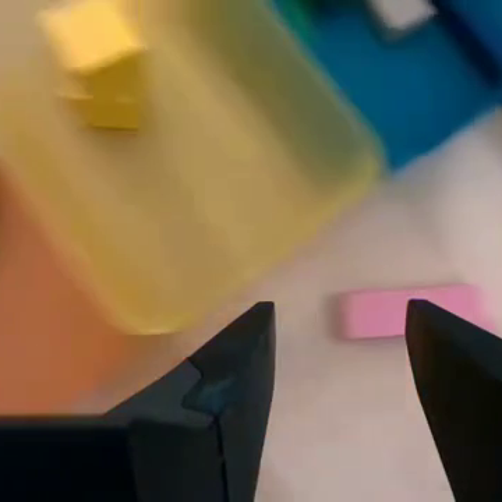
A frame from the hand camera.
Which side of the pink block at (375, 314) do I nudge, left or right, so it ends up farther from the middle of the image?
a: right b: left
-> b: left
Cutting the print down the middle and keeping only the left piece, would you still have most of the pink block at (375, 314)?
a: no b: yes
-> a: no
